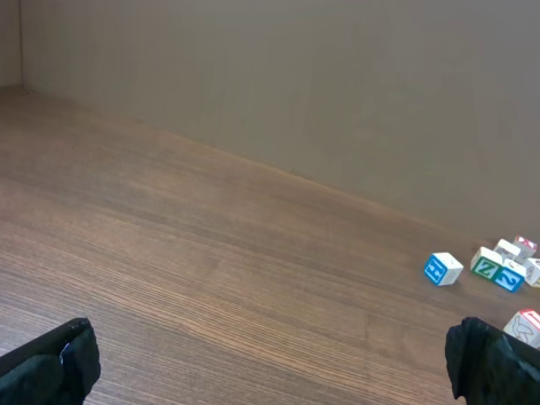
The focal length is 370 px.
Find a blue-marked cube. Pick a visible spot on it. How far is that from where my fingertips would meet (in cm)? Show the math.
Where the fingertips would meet: at (274, 338), depth ~ 9.5 cm
Blue-marked cube: at (444, 268), depth ~ 46.0 cm
Ahead = object depth - fingertip depth = 46.0 - 9.5 = 36.5 cm
Right of the fingertips ~ 20.7 cm
Down from the fingertips ~ 4.2 cm
Straight-line distance = sqrt(ahead**2 + right**2 + down**2) = sqrt(36.5**2 + 20.7**2 + 4.2**2) = 42.2 cm
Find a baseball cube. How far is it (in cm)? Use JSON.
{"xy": [527, 326], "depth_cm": 40.2}
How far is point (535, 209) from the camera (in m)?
0.596
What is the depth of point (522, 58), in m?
0.506
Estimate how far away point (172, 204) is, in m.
0.463
